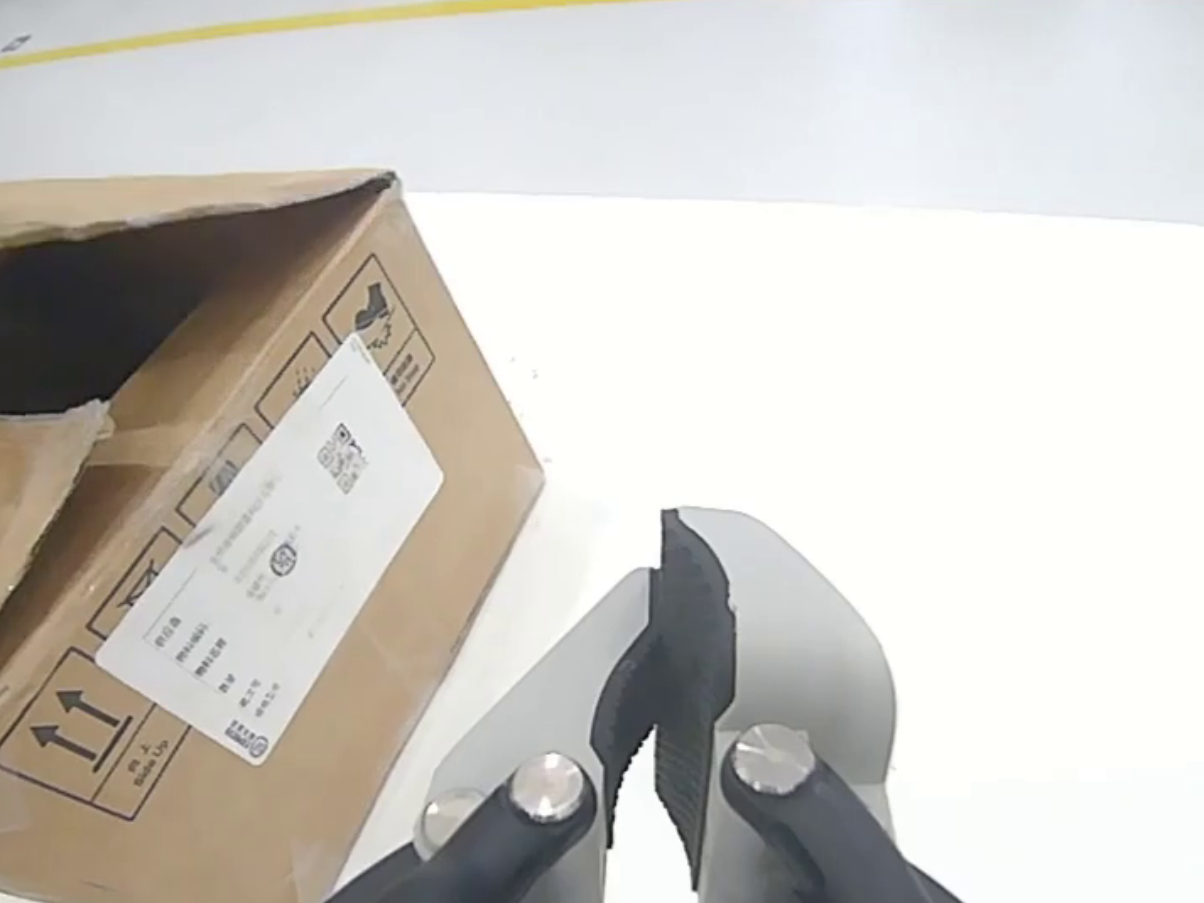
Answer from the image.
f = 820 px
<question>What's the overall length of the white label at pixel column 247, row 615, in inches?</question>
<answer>My estimate is 4.9 inches.</answer>
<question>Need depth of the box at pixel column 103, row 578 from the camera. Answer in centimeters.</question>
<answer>About 21.0 centimeters from the camera.</answer>
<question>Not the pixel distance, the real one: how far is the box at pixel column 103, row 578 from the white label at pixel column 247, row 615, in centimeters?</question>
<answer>It's about 4.9 centimeters.</answer>
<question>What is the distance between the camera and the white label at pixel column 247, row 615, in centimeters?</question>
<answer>25.4 centimeters.</answer>
